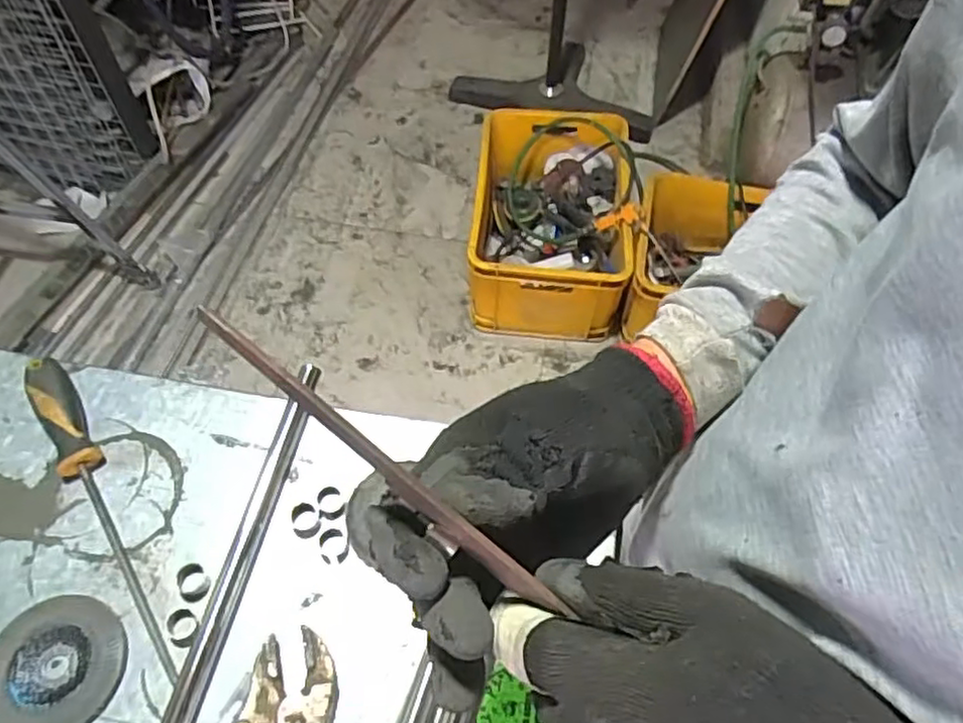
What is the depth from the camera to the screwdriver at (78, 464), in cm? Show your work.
Edge pixels: (37, 358), (171, 683)
Actual span across the line of sight ~ 27.6 cm
Span in the image = sqrt((171 - 37)**2 + (683 - 358)**2) = 352 px
Focal length ~ 680 px
Distance = focal length * actual span / span in the image = 680 * 27.6 / 352 = 53.3 cm
